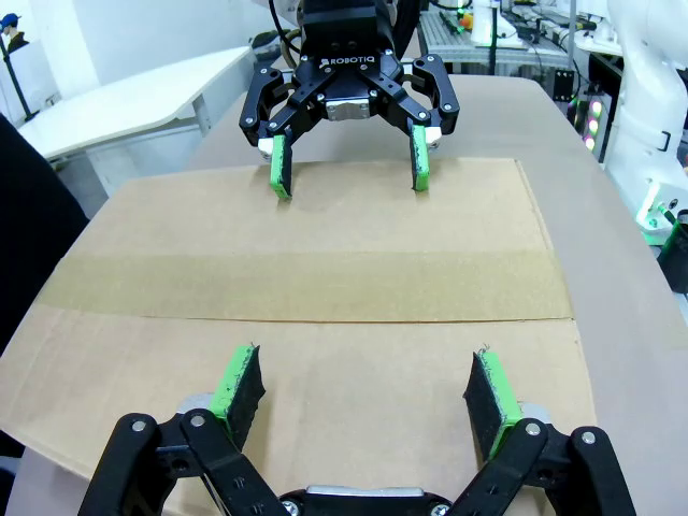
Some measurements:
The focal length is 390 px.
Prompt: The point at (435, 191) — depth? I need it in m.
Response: 0.246

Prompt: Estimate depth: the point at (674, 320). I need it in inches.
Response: 10.0

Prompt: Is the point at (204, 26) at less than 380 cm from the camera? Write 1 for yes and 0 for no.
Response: 1

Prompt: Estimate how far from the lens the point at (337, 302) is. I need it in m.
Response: 0.187

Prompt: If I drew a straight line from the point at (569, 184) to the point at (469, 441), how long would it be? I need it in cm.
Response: 38.6

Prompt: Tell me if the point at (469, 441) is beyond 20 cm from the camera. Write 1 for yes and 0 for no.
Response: 0

